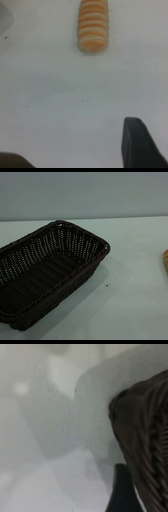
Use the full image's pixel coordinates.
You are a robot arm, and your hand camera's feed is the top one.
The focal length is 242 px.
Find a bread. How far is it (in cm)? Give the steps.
Location: (93, 21)
Endpoints: (77, 21), (108, 23)
Span in pixels = √((108 − 77)² + (23 − 21)²) = 31 px
Physical span ≈ 6.2 cm
Depth = focal length × physical span ÷ span in pixels = 242 × 6.2 ÷ 31 = 48.4 cm
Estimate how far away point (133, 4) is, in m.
0.552
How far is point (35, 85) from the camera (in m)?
0.486
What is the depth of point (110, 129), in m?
0.430
